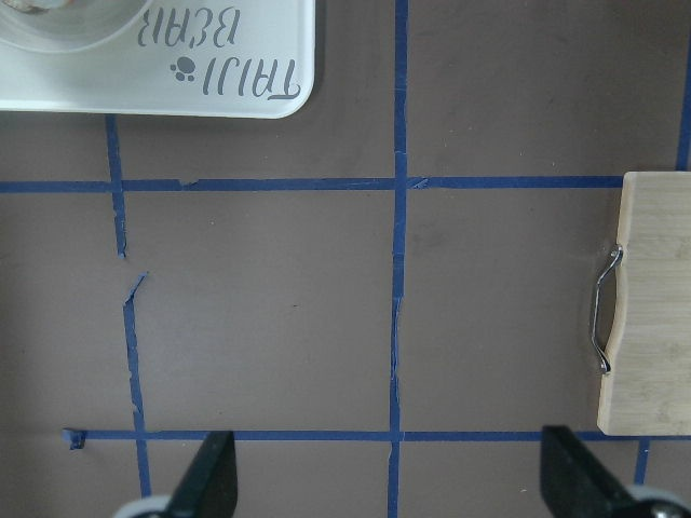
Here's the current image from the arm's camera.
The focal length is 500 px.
1. depth from camera for the point at (479, 480)
Measure in centimetres. Roughly is fine. Digits only.
49
2. So how far away from us is the point at (15, 75) in this picture? Measure in centimetres. Roughly is fine. Digits only.
41
3. The point at (44, 411) — depth? Measure in centimetres. Roughly is fine. Digits only.
48
4. From the camera, how far is the point at (392, 70)? Measure in centimetres. Roughly is fine. Digits only.
41
